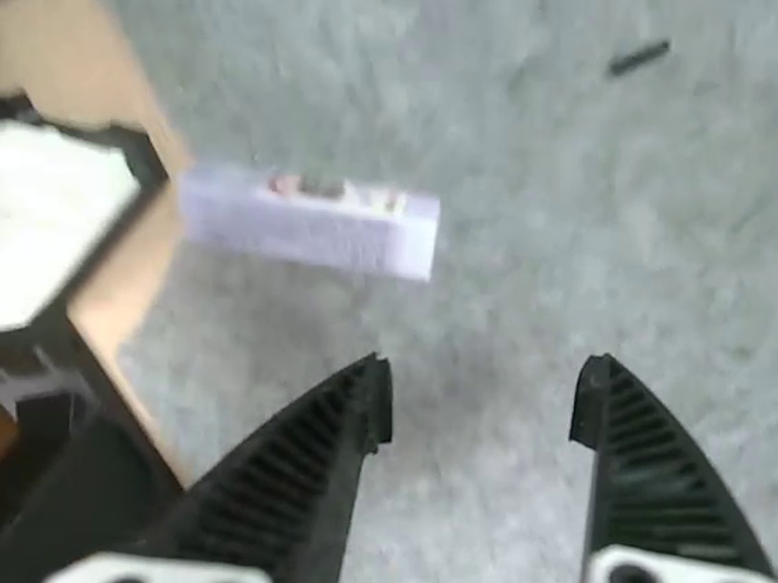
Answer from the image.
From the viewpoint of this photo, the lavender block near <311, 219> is 15 centimetres away.
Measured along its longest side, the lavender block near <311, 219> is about 6 centimetres.
